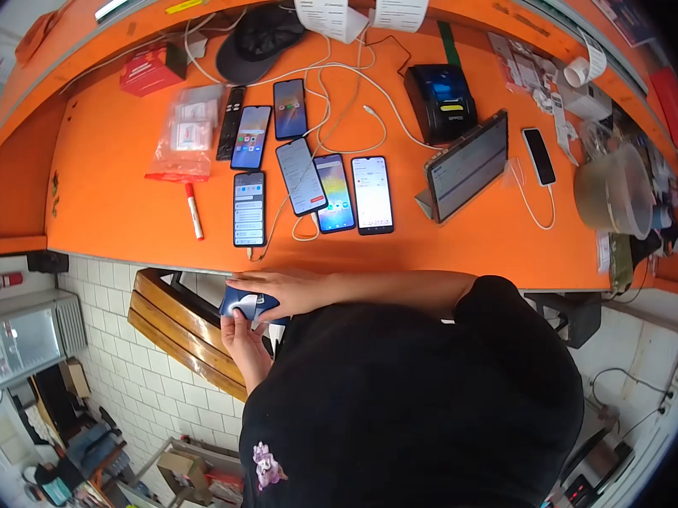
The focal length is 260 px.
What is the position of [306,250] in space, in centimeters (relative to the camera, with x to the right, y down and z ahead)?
(-6.6, -0.7, 53.1)

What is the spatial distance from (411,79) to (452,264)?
1.369ft

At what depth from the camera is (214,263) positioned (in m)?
0.540

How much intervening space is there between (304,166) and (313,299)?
0.919 feet

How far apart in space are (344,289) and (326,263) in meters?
0.146

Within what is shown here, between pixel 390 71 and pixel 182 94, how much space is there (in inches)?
20.89

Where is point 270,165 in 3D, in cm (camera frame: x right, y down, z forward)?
(-14.7, -19.4, 52.8)

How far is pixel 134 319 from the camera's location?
0.896m

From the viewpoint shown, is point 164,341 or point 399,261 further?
point 164,341

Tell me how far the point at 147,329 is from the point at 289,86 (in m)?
1.098

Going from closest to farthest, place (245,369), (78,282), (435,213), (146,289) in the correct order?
(245,369) < (435,213) < (146,289) < (78,282)

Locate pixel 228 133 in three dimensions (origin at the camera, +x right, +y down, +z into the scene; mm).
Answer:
(-249, -279, 513)

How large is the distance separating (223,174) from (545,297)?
65.12 inches

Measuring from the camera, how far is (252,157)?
52.4cm

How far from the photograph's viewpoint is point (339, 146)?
52.5 centimetres

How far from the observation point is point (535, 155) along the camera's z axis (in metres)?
0.509

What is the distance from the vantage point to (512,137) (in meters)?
0.513

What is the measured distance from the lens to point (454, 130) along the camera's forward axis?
468 millimetres

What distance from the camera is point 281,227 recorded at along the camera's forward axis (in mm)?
530

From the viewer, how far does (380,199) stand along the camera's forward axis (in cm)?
52.9

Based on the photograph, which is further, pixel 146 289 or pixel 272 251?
pixel 146 289

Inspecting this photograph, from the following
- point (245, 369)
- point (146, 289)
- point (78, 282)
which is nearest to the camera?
point (245, 369)

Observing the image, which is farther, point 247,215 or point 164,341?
point 164,341
